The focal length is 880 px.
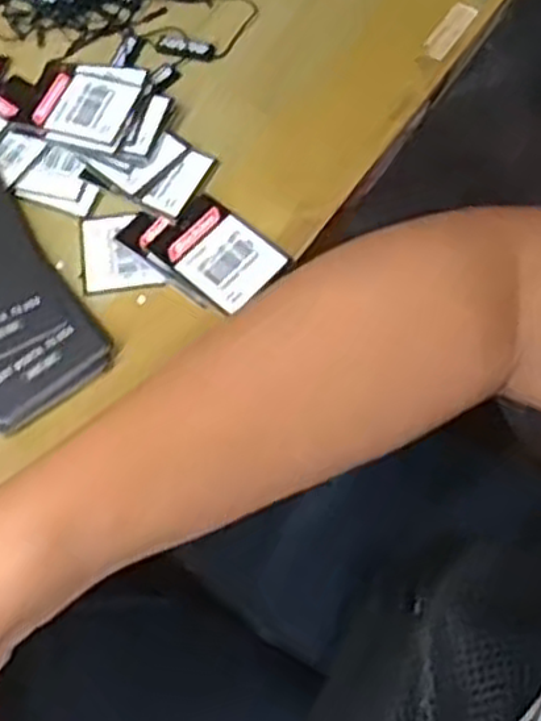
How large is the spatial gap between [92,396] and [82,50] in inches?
6.73

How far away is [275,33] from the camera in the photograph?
0.413 meters

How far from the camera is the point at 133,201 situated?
37.0cm

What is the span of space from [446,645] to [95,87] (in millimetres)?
286

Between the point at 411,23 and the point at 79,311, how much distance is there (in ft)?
0.712

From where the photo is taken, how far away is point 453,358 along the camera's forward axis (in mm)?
295

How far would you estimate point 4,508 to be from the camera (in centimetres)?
22.5

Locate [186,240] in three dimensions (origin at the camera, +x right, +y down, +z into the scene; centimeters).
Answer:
(-3.6, -5.1, 36.5)

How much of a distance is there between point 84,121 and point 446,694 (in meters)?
0.287

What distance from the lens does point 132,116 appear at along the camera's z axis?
37.2 cm

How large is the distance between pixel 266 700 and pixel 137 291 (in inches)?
9.80

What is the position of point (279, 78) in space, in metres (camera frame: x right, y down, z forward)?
(0.004, -0.134, 0.403)

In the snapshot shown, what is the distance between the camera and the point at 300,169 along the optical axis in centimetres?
38.6

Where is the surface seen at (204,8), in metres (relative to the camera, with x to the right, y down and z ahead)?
(-0.033, -0.175, 0.417)

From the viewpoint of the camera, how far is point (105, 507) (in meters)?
0.236

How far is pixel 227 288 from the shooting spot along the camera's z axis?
35.8cm

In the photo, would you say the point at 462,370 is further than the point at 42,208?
No

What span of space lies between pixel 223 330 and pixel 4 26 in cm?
24.0

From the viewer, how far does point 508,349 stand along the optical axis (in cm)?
29.9
